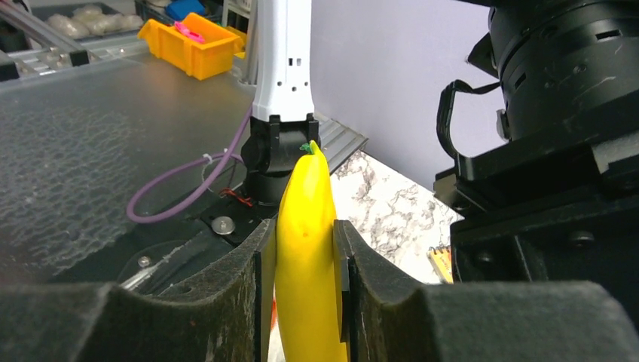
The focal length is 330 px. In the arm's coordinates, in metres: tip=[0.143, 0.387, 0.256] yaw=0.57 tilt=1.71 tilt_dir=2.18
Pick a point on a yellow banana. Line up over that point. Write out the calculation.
Yellow banana: pixel (304, 269)
Where the gripper would land: (306, 223)
Gap right in the image ≈ -0.001 m
Gap up in the image ≈ -0.026 m
Image right, in the arm's axes = (cos(yaw), sin(yaw)) = (cos(0.57), sin(0.57)) = (0.842, 0.540)
Image up, in the arm's axes = (-sin(yaw), cos(yaw)) = (-0.540, 0.842)
Move = gap right × image right + gap up × image up = -0.001 × (0.842, 0.540) + (-0.026) × (-0.540, 0.842) = (0.013, -0.022) m
Goal = tip + move = (0.143, 0.387) + (0.013, -0.022) = (0.156, 0.365) m
Distance to move = √(0.013² + (-0.022)²) = 0.026 m
Lined up to begin with (within 0.02 m)? 0.026 ≥ 0.02, so no
